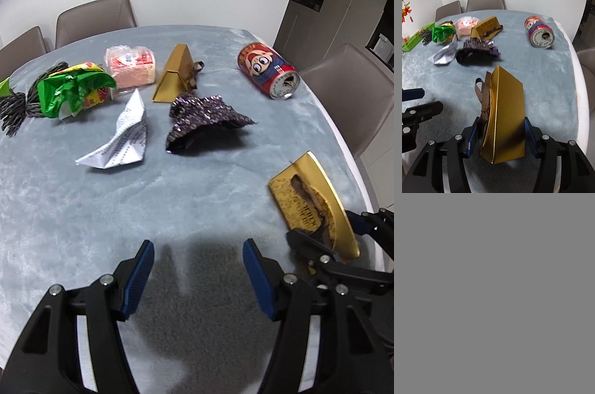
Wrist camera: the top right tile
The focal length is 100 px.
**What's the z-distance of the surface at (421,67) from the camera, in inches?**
That's 8.0 inches.

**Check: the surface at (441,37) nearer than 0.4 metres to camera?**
Yes.

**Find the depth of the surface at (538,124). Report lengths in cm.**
12.0 centimetres, roughly.

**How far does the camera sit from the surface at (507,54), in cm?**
The surface at (507,54) sits about 18.6 centimetres away.

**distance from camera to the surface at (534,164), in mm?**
96 millimetres.

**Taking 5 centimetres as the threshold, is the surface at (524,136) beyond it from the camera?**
Yes.

